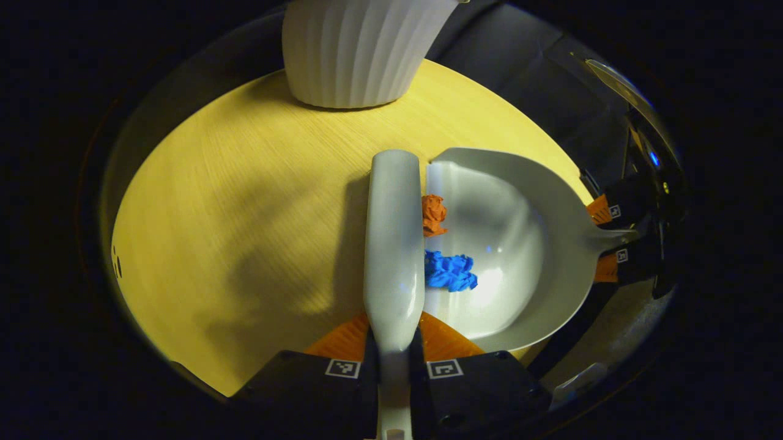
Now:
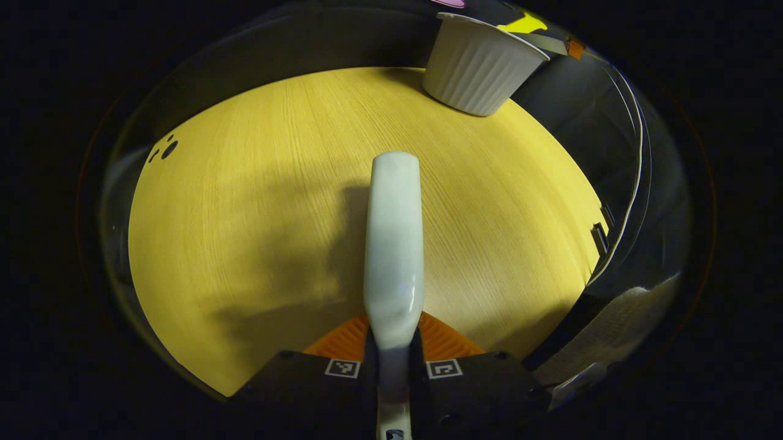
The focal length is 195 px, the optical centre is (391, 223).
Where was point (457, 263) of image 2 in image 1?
hidden
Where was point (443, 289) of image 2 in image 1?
hidden
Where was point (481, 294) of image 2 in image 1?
hidden
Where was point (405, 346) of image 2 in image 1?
on the gripper
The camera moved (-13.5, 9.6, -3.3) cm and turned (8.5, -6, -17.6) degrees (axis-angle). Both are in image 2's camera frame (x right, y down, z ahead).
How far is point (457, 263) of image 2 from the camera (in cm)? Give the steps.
Match in image 1: hidden, so can't triangulate
Estimated depth ≈ 20.4 cm
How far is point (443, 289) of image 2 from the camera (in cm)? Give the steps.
Match in image 1: hidden, so can't triangulate
Estimated depth ≈ 19.0 cm
